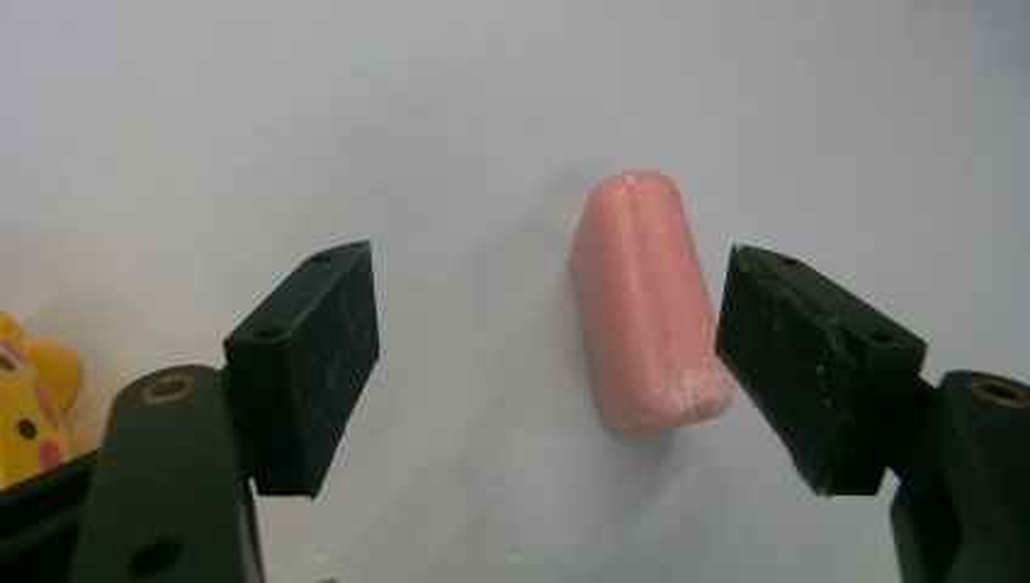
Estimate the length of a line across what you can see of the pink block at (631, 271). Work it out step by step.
True size ~ 7.7 cm
Edge pixels: (606, 180), (674, 428)
Apparent size = sqrt((674 - 606)**2 + (428 - 180)**2) = 257 px
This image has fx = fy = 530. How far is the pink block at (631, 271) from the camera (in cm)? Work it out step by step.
Depth = focal length * true size / apparent size = 530 * 7.7 / 257 = 15.9 cm
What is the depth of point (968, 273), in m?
0.22
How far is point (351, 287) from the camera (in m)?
0.10
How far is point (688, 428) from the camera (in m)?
0.19
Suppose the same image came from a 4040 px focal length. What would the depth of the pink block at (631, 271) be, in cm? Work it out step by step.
Depth = focal length * true size / apparent size = 4040 * 7.7 / 257 = 121.0 cm
